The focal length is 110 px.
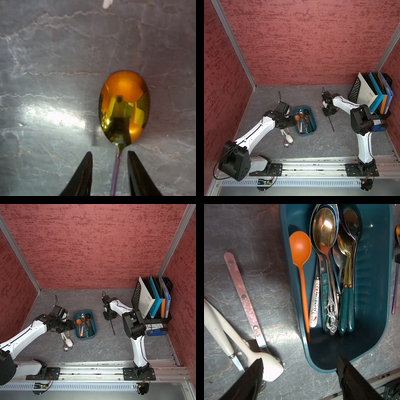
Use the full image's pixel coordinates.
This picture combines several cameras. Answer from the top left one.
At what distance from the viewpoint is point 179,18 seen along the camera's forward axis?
6.6 centimetres

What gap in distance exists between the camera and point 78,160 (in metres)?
0.12

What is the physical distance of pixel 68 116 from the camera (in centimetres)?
9.8

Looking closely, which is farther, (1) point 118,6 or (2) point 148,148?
(2) point 148,148

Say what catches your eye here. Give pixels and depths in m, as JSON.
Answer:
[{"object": "spoon", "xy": [124, 109], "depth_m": 0.078}, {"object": "table", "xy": [23, 68], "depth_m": 0.086}]

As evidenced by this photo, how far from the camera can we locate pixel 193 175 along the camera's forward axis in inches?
4.51

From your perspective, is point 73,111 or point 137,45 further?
point 73,111

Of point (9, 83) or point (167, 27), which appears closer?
point (167, 27)

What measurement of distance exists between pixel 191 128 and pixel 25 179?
0.18 meters

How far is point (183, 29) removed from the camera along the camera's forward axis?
68 millimetres

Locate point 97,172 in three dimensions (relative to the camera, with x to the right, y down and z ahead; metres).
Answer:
(0.000, 0.074, 0.120)

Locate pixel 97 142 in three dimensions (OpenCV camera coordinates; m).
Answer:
(0.000, 0.039, 0.106)

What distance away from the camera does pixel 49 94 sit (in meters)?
0.09

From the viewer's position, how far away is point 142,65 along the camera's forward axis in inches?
3.08

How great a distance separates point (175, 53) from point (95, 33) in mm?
58

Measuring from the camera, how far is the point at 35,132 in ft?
0.35

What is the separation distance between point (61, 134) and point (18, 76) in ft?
0.18

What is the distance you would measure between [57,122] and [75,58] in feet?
0.17
